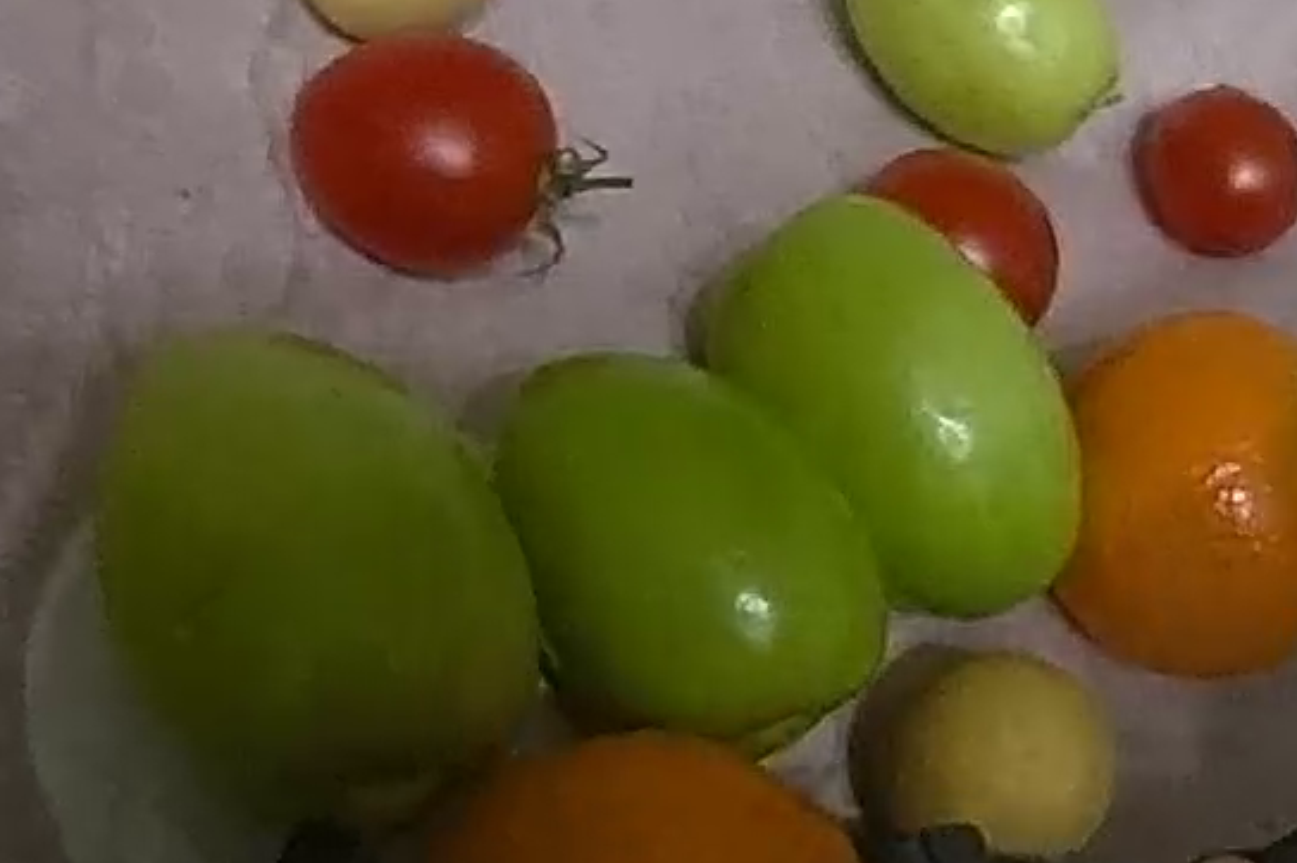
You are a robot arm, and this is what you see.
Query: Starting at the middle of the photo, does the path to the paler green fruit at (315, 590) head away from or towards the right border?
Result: away from
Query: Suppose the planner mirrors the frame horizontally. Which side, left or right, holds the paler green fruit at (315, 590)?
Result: right
